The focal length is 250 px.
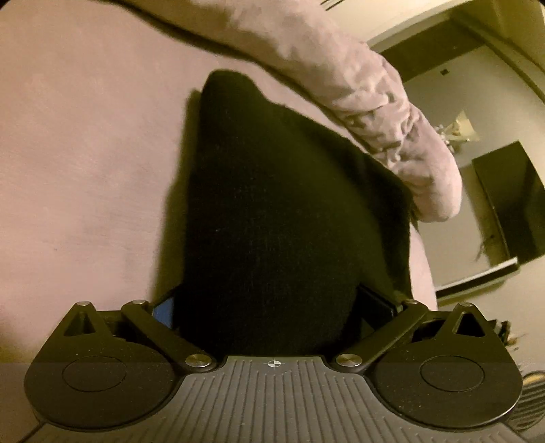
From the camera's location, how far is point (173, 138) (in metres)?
0.166

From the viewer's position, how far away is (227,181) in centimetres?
13.5

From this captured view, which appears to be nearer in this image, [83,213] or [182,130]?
[83,213]

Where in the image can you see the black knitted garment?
[272, 204]

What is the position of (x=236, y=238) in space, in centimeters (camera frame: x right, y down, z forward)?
(-1.8, 0.6, 12.2)

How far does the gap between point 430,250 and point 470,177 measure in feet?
2.379

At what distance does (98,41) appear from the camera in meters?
0.130

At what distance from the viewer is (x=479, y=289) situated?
137.6 cm

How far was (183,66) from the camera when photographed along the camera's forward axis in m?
0.200

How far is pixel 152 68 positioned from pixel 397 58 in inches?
145.30

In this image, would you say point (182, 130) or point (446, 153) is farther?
point (446, 153)

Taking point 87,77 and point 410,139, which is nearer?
point 87,77

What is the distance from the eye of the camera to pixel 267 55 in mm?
281

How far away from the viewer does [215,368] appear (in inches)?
2.36

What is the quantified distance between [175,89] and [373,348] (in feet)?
0.728

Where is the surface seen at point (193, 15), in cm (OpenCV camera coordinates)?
(-8.8, -23.0, 19.8)

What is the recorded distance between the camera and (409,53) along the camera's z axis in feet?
8.093

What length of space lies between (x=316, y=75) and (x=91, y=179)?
335mm
